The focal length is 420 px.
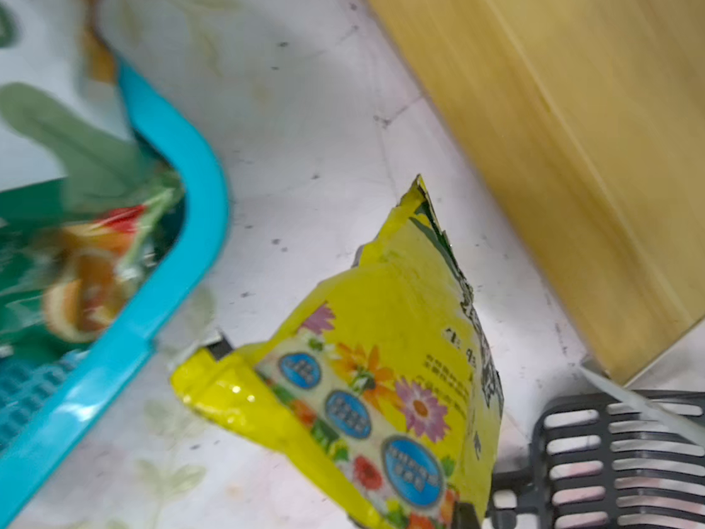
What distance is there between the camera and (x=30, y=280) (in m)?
0.195

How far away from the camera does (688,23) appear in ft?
0.684

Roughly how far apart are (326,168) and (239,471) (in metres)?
0.178

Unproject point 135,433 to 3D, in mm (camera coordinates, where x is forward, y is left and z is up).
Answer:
(275, 122, -93)

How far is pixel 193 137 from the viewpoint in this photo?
167mm

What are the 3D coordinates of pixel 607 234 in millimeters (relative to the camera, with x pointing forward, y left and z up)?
(210, -140, 16)

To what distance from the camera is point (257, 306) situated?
0.269 meters

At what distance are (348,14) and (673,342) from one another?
26.2 cm

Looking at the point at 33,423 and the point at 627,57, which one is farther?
the point at 627,57

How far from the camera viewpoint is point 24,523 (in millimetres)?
280

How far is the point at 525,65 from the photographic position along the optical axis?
0.716 ft

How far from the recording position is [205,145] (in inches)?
6.55

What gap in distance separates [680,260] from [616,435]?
0.112 m

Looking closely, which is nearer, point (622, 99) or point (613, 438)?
point (622, 99)

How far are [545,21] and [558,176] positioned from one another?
0.078 metres

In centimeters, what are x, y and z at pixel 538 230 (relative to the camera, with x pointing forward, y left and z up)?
(21.5, -10.1, 1.7)

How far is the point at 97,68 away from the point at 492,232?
19.6cm

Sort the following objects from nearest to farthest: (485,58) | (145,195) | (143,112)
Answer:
(143,112)
(145,195)
(485,58)

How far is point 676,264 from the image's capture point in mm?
206

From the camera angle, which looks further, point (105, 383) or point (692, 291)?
point (692, 291)

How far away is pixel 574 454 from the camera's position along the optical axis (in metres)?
0.245

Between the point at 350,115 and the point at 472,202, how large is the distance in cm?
8.8

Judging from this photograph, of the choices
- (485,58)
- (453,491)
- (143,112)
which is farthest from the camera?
(485,58)
